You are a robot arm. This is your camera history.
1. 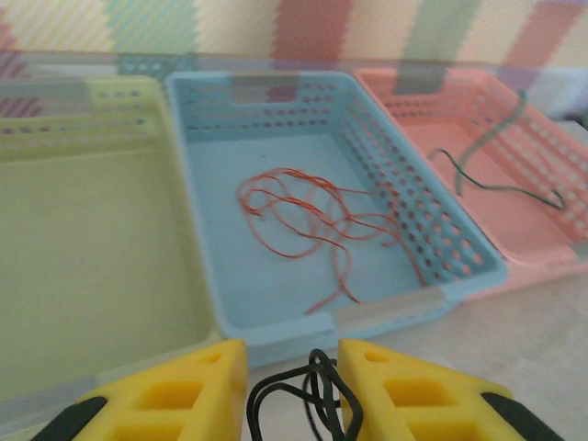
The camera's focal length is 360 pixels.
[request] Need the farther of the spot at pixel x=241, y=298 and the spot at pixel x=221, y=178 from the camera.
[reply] The spot at pixel x=221, y=178
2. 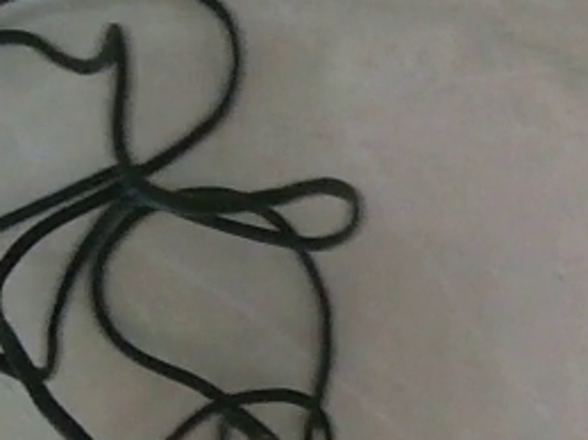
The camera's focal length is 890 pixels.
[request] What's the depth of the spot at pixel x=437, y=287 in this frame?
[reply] Roughly 129 millimeters
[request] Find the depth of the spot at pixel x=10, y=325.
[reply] Roughly 125 millimeters
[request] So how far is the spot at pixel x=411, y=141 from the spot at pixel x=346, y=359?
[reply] Roughly 33 millimeters
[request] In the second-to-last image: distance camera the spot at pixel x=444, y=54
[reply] Roughly 490 millimeters
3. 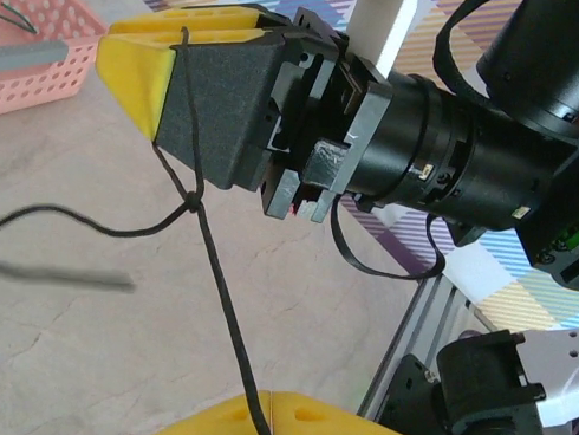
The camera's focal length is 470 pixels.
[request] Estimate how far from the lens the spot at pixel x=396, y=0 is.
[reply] Roughly 165 millimeters
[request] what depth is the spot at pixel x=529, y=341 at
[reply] Roughly 375 millimeters
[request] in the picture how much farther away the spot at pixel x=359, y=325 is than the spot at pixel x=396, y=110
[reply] Roughly 338 millimeters
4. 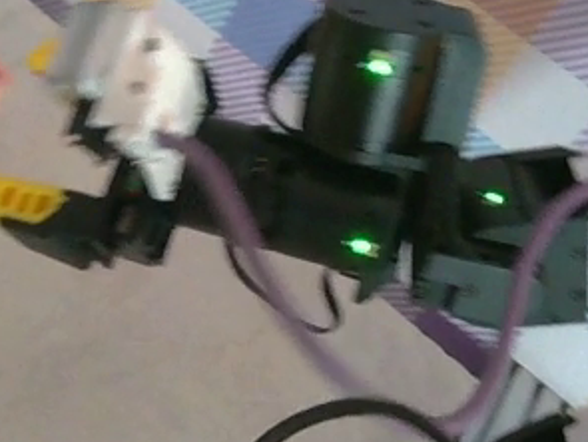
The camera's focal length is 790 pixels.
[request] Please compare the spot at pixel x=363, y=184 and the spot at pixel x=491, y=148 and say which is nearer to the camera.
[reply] The spot at pixel x=363, y=184
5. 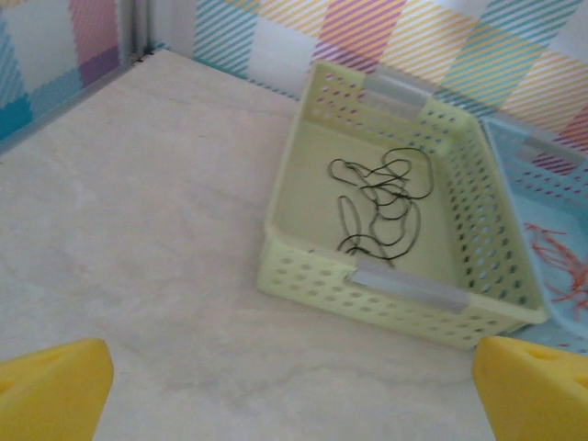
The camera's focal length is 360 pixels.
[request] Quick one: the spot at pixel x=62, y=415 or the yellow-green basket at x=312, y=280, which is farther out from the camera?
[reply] The yellow-green basket at x=312, y=280
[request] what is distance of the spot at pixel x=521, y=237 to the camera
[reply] Roughly 294 millimeters
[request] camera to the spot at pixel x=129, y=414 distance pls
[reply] Roughly 216 millimeters
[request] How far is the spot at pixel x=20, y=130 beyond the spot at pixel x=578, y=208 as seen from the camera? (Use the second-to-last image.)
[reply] Roughly 319 millimeters
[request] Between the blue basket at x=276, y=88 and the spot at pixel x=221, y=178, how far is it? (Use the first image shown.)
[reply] Roughly 121 millimeters
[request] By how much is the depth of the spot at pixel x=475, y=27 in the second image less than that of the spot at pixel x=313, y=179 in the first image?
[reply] 279 millimeters
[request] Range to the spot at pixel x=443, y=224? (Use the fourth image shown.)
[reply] Roughly 346 millimeters
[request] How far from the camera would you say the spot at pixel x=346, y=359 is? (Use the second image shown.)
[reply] Roughly 129 millimeters
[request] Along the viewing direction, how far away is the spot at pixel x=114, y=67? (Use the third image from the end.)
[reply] Roughly 168 millimeters
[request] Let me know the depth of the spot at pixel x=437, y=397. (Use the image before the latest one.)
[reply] Roughly 692 millimeters
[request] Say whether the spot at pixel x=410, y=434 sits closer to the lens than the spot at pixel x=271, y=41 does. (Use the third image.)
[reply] No
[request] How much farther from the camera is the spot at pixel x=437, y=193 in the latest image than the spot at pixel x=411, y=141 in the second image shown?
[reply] 321 millimeters
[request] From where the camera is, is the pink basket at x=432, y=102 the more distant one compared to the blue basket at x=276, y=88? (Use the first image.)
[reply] Yes
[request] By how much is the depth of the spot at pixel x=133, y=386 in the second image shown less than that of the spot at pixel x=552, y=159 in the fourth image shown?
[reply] 249 millimeters
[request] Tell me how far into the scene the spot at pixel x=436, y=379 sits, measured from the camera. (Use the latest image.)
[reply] Roughly 284 millimeters
